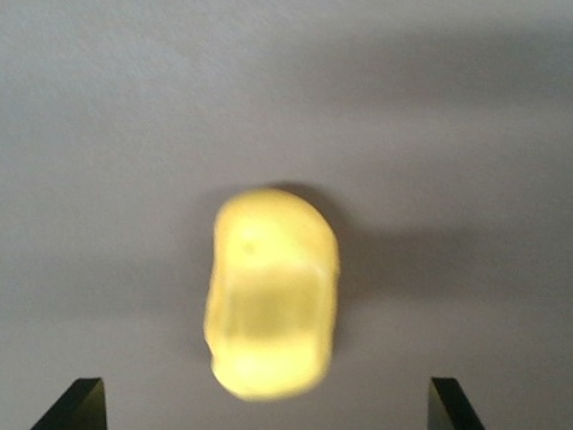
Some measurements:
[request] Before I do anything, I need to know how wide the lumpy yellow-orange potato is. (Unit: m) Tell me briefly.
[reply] Somewhere near 0.051 metres.
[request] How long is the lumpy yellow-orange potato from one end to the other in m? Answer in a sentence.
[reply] My estimate is 0.086 metres.
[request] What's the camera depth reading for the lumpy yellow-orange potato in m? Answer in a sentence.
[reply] I'd estimate 0.213 metres.
